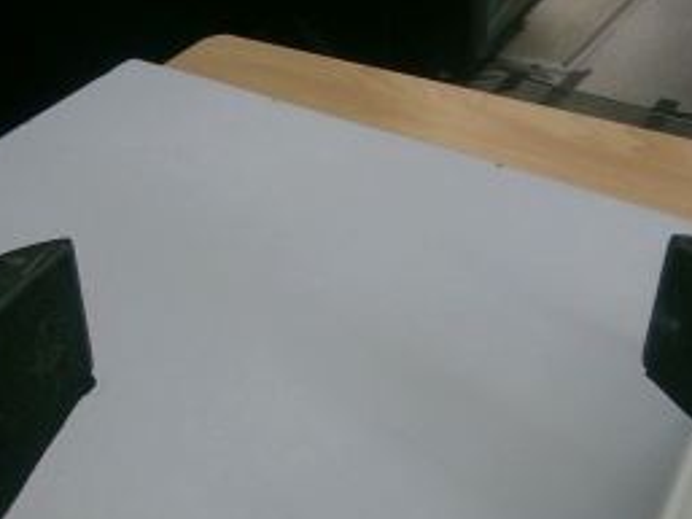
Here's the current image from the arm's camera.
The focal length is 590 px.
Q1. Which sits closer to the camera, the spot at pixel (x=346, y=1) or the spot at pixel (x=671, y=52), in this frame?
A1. Weighing the spot at pixel (x=346, y=1) against the spot at pixel (x=671, y=52) for camera distance, the nearer is the spot at pixel (x=346, y=1).

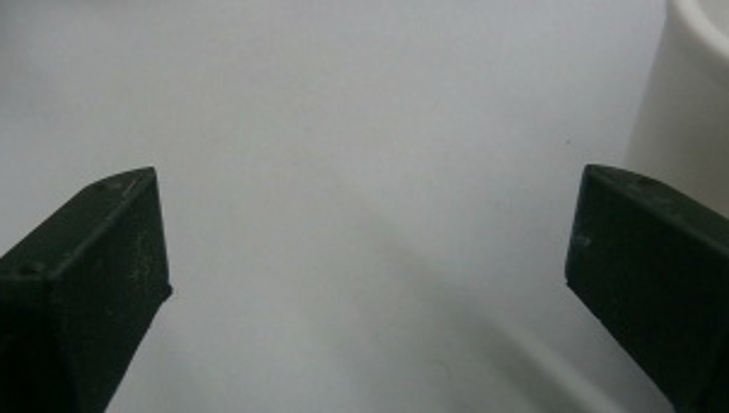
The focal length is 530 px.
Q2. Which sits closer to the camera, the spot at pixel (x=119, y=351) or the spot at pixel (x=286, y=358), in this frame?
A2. Weighing the spot at pixel (x=119, y=351) against the spot at pixel (x=286, y=358) for camera distance, the nearer is the spot at pixel (x=119, y=351).

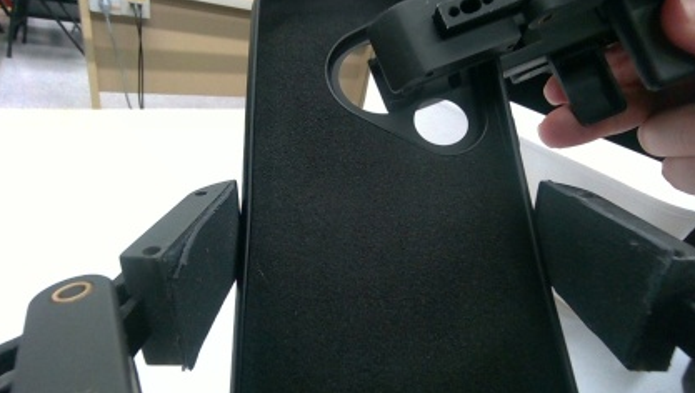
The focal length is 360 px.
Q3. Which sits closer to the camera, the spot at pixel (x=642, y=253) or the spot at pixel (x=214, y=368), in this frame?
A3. Weighing the spot at pixel (x=642, y=253) against the spot at pixel (x=214, y=368) for camera distance, the nearer is the spot at pixel (x=642, y=253).

